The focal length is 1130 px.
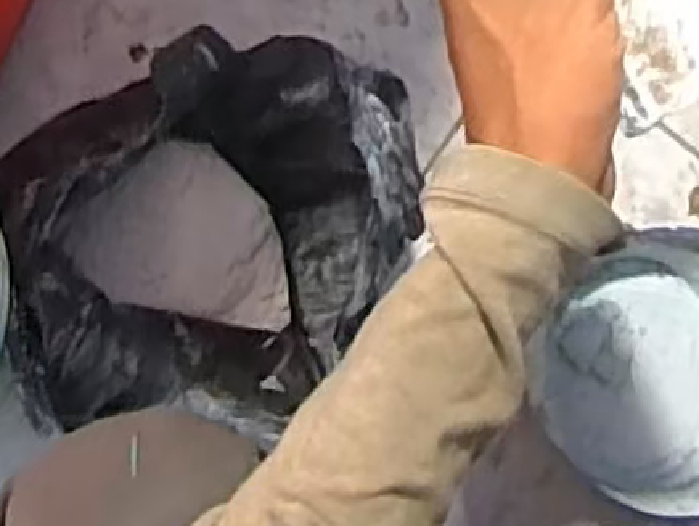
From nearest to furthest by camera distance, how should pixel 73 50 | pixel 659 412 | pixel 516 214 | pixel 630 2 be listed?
1. pixel 516 214
2. pixel 630 2
3. pixel 73 50
4. pixel 659 412

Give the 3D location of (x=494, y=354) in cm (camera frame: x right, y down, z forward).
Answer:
(4.5, 2.9, 35.4)

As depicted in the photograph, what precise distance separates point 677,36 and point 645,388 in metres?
0.479

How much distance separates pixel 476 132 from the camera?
1.147 ft

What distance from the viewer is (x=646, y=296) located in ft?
2.666

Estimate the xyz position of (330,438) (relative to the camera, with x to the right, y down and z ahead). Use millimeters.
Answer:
(-6, 54, 347)

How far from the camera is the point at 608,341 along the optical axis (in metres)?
0.785

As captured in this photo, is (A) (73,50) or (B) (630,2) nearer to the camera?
(B) (630,2)

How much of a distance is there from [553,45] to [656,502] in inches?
19.73

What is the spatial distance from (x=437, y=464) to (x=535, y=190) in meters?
0.089

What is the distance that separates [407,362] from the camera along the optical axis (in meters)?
0.342

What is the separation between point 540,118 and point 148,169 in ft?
1.321

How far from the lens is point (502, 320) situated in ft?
1.132

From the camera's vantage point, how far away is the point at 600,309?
784 mm

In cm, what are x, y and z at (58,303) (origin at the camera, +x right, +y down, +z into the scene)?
(-14.0, 1.9, 53.7)

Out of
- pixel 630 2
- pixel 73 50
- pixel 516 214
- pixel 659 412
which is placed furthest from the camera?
pixel 659 412

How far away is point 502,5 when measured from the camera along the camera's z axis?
34.4 cm

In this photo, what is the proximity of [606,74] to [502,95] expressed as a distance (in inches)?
1.23

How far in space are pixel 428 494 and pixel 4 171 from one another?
1.402ft

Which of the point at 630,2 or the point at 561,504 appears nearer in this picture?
the point at 630,2

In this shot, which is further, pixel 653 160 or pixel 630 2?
pixel 653 160

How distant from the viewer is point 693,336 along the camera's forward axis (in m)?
0.819

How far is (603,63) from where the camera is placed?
339mm
